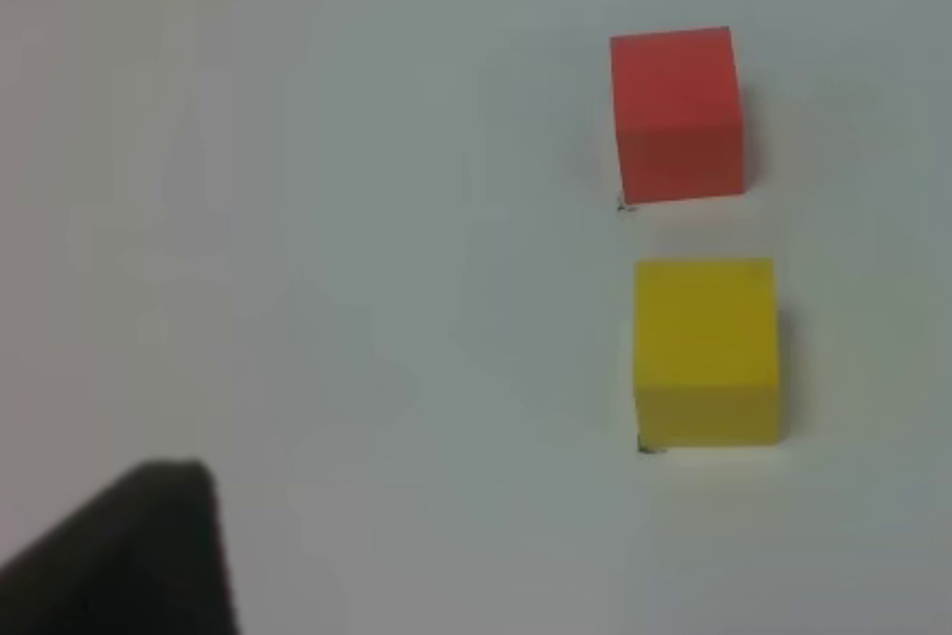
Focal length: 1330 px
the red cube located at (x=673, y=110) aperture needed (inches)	1.6
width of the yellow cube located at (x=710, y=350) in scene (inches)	1.5
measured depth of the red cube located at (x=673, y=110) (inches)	16.0
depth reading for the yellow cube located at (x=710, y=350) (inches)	14.1
